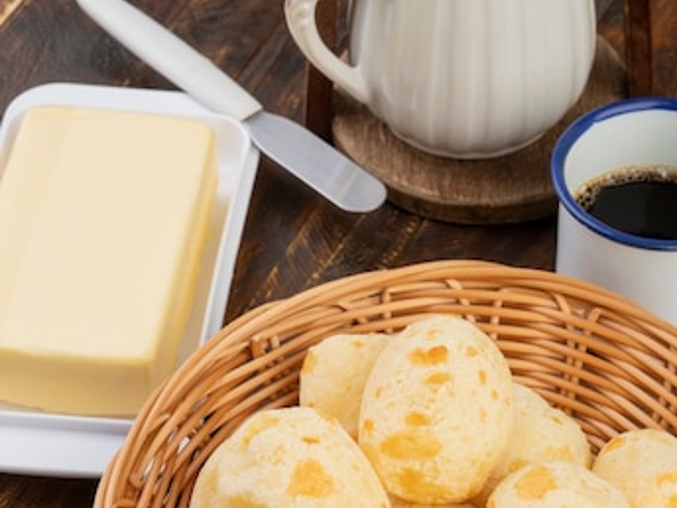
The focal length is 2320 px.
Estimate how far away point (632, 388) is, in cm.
85.0
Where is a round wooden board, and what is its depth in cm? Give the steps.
Location: (469, 176)
Edges: (359, 164), (624, 93)
Span in pixels = √((624 - 359)² + (164 - 93)²) = 274 px
Real span ≈ 11.3 cm
Distance from the camera = focal length × real span / span in pixels = 2320 × 11.3 / 274 = 95.7 cm
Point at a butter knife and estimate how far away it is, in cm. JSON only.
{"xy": [233, 101], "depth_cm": 96.5}
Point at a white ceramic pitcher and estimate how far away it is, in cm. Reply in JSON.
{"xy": [463, 2], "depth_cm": 89.8}
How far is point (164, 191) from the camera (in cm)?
90.7
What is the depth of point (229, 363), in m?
0.84
